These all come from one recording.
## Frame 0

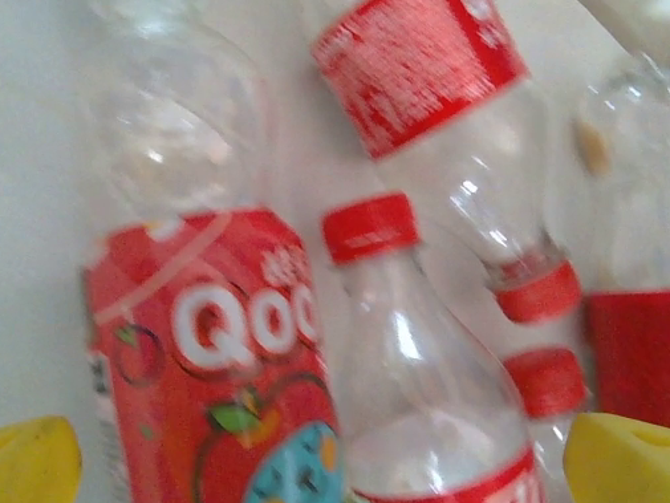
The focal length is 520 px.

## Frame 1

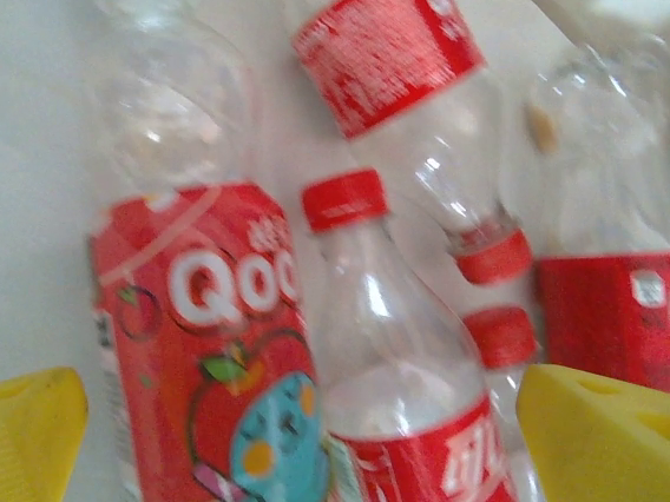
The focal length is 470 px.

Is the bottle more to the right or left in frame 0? Left
